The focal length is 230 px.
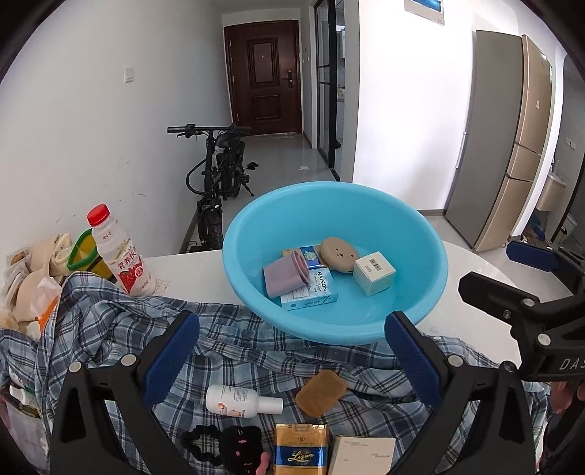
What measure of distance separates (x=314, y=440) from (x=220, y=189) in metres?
1.73

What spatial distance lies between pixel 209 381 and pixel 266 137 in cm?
402.8

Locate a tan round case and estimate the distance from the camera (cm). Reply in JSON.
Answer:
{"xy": [338, 254], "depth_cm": 38.3}

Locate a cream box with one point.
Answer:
[362, 455]

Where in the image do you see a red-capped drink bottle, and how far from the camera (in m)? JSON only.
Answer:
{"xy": [121, 256], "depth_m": 0.285}

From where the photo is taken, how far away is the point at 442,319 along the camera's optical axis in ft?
0.99

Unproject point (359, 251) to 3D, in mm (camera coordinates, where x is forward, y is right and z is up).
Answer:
(412, 127, -9)

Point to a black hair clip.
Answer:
[238, 448]

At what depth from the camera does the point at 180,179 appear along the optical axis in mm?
1487

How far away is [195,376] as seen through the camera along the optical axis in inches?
9.77

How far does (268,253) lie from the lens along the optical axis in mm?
374

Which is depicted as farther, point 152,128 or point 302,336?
point 152,128

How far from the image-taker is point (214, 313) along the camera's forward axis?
1.069 ft

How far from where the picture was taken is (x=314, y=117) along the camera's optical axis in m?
2.77

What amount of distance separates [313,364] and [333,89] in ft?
7.81

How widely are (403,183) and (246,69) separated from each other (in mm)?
3190

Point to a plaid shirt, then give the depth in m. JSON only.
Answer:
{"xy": [110, 322], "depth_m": 0.236}

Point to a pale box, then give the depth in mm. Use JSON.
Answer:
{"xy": [375, 272], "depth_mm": 329}

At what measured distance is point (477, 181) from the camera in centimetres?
119.8

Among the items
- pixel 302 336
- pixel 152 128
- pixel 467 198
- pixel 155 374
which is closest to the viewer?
pixel 155 374

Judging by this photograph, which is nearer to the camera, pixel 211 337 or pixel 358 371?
pixel 358 371

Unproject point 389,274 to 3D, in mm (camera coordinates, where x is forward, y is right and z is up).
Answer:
(328, 152, -43)

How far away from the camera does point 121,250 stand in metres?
0.28
